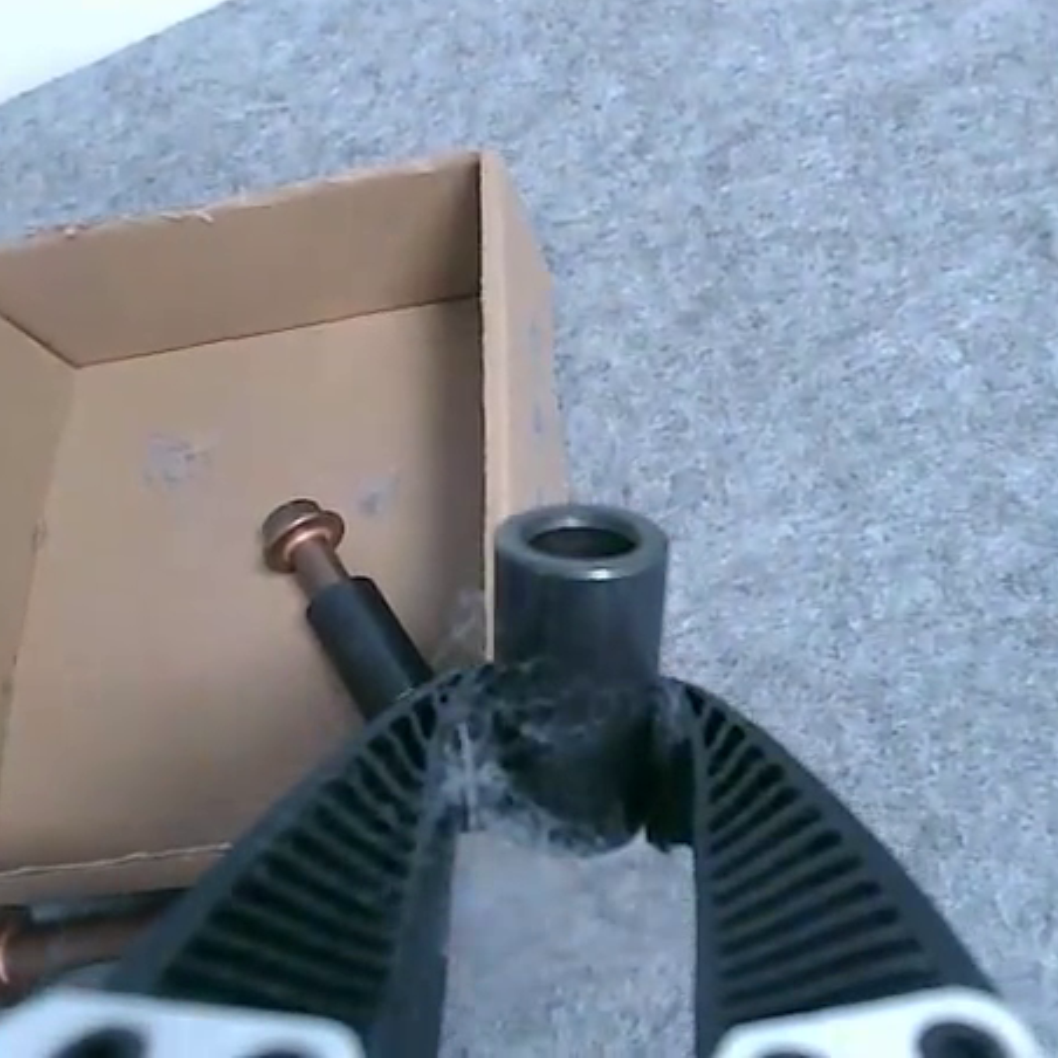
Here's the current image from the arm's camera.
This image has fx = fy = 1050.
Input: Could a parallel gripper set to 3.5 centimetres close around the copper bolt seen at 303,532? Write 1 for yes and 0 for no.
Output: 1
